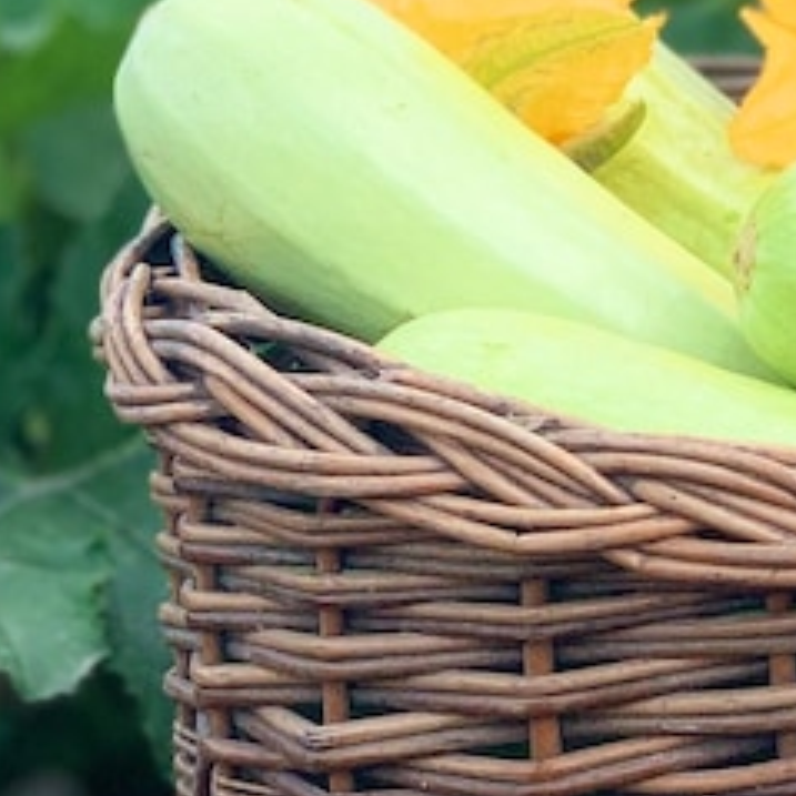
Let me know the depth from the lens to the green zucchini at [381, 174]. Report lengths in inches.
The green zucchini at [381, 174] sits 38.9 in from the camera.

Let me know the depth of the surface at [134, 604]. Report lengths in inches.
The surface at [134, 604] sits 43.8 in from the camera.

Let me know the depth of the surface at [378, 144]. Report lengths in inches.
The surface at [378, 144] sits 39.0 in from the camera.

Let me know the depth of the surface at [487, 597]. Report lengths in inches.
The surface at [487, 597] sits 35.8 in from the camera.

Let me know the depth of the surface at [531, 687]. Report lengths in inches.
The surface at [531, 687] sits 35.6 in from the camera.

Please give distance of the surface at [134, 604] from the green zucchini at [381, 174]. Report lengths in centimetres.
From the surface at [134, 604] to the green zucchini at [381, 174] it is 17.1 cm.

